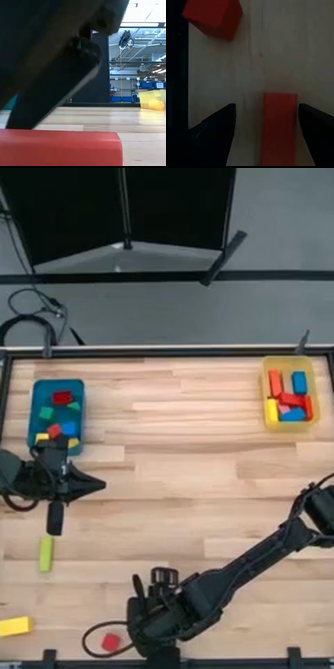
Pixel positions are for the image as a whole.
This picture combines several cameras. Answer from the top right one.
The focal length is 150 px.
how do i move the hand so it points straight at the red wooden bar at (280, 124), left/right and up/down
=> right 0.007 m, down 0.004 m
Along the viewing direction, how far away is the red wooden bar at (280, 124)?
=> around 0.098 m
